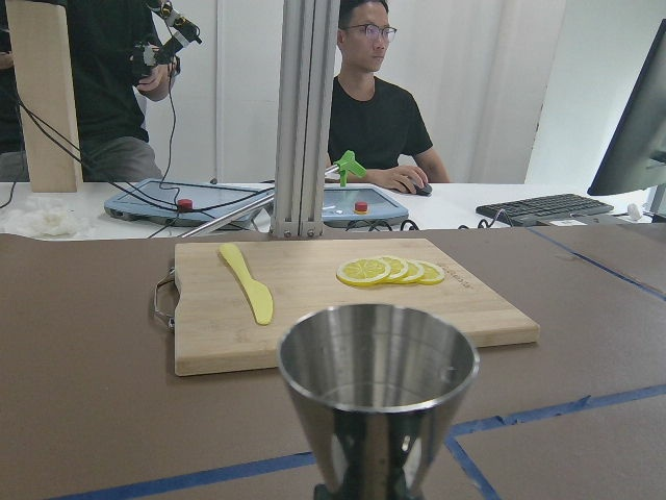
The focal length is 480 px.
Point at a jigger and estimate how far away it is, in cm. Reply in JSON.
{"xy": [378, 375], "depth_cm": 17.3}
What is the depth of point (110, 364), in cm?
37.4
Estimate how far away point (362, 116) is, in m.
1.697
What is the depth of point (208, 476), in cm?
28.4
